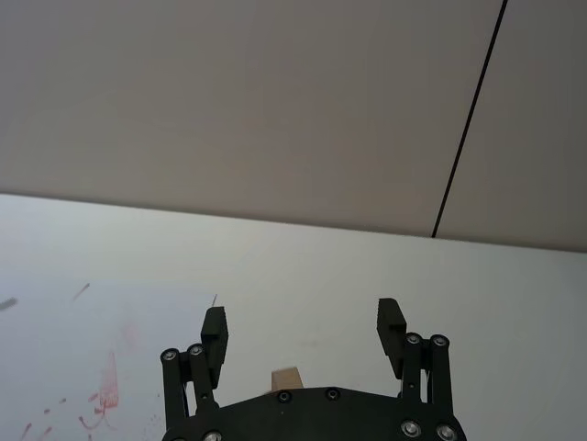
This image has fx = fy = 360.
measured depth of the spot at column 426, row 146 = 16 inches
measured depth of the spot at column 479, row 154 = 16 inches
measured depth of the spot at column 202, row 187 = 18 inches
measured depth of the spot at column 549, row 383 = 12 inches
